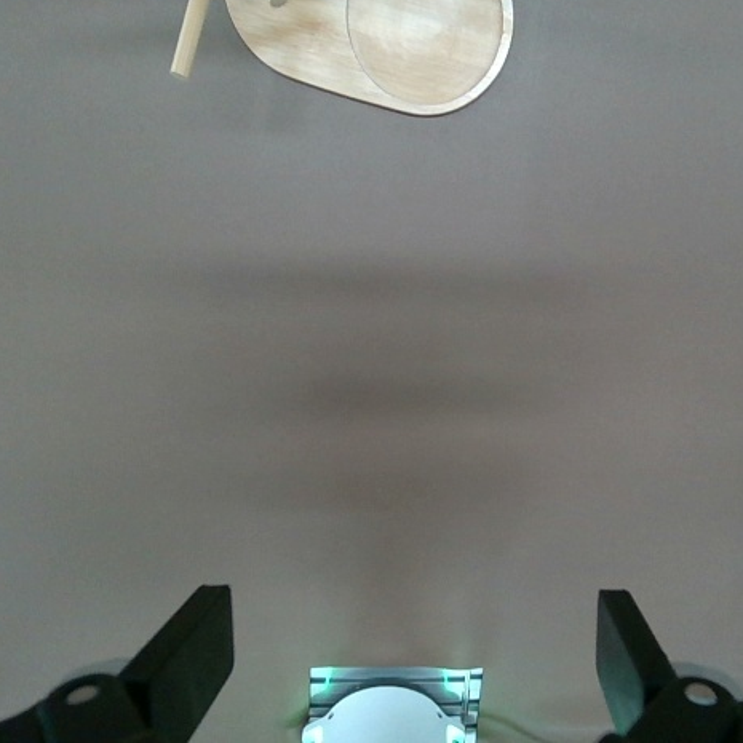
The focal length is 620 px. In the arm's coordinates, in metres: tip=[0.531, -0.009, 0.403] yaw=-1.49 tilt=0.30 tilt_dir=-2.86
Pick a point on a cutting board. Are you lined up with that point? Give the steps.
Cutting board: pixel (405, 43)
Where the gripper would land: (414, 268)
Error right in the image ~ 0.000 m
Error up in the image ~ 0.176 m
Image right, in the arm's axes = (cos(yaw), sin(yaw)) = (cos(-1.49), sin(-1.49)) = (0.081, -0.997)
Image up, in the arm's axes = (-sin(yaw), cos(yaw)) = (0.997, 0.081)
Move = error right * image right + error up * image up = 0.000 * (0.081, -0.997) + 0.176 * (0.997, 0.081) = (0.175, 0.014) m
Goal = tip + move = (0.531, -0.009) + (0.175, 0.014) = (0.706, 0.005) m
Distance to move = sqrt(0.175**2 + 0.014**2) = 0.176 m
Lined up (within 0.02 m)? 0.176 >= 0.02, so no
